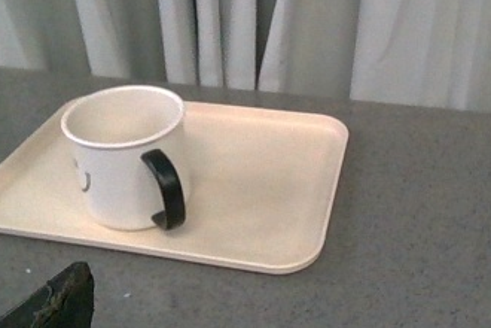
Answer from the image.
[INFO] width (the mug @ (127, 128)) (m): 0.084
